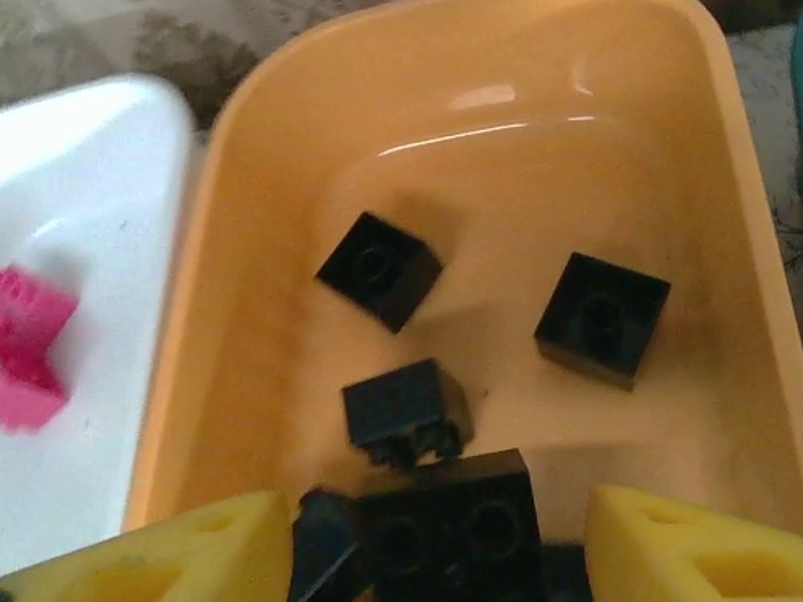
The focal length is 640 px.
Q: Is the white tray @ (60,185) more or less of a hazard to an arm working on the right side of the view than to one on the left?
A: Less
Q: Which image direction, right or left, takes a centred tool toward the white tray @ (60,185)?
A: Left
